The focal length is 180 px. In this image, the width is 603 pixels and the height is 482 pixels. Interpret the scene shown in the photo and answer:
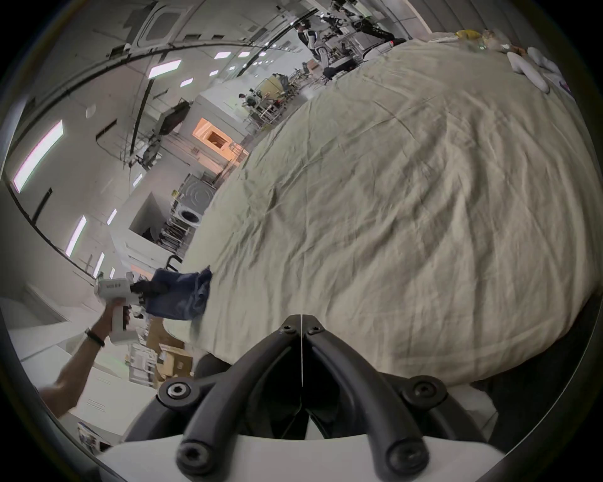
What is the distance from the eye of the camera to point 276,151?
573mm

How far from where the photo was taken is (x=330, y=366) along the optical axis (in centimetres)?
6.3

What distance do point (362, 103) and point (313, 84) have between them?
5714 millimetres

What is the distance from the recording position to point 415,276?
0.410ft

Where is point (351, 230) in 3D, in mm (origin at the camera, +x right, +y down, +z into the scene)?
(56, -12, 194)

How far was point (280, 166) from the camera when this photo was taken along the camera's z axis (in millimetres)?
448

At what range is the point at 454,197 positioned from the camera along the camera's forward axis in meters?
0.122

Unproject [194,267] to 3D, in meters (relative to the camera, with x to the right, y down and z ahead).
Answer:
(-0.465, 0.114, 0.677)

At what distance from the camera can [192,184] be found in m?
2.427

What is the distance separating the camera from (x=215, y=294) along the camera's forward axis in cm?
37.6

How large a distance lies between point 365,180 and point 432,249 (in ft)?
0.414

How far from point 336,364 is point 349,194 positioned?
201 millimetres

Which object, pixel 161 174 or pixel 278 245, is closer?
pixel 278 245

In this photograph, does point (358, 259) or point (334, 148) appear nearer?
point (358, 259)

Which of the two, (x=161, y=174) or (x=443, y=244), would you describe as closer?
(x=443, y=244)

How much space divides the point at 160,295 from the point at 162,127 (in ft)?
24.765

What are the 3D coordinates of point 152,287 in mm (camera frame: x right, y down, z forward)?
(-423, 132, 376)

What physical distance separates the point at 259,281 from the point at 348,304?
0.527ft

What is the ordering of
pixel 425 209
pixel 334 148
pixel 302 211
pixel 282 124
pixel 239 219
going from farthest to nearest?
pixel 282 124
pixel 239 219
pixel 334 148
pixel 302 211
pixel 425 209

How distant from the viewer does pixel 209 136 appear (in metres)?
6.058

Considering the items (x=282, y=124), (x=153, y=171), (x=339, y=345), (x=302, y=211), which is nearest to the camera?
(x=339, y=345)

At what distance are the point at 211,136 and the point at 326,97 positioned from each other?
7.774 metres

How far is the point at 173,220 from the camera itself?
234.58 inches
